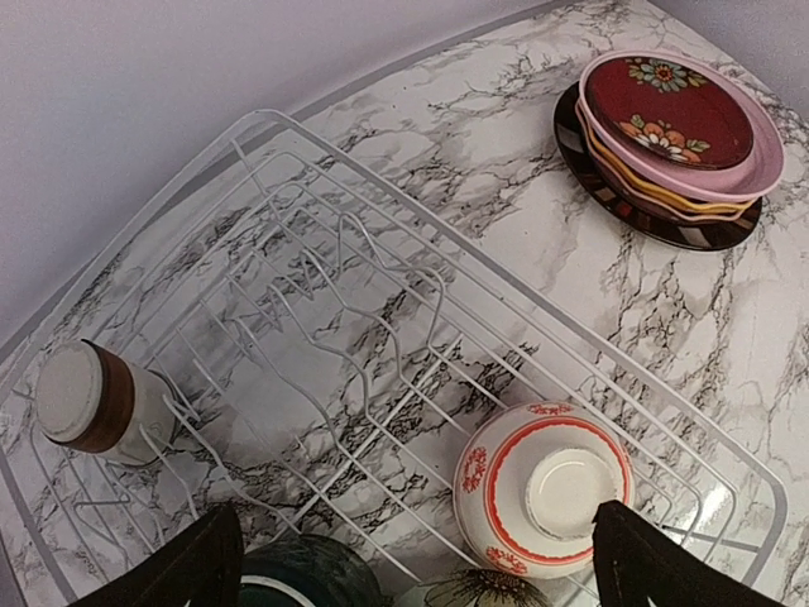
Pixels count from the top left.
vertical error from the gripper's centerline to the plate located at x=659, y=104, wrist view (cm; positive means up)	+13.3
the bowl located at x=535, y=473 left-right relation to gripper	right
tool tip to the bowl located at x=535, y=473 along axis (cm)	7.9
sideways alignment to the plate located at x=659, y=104 (cm; use signs: + is right)	+22.2
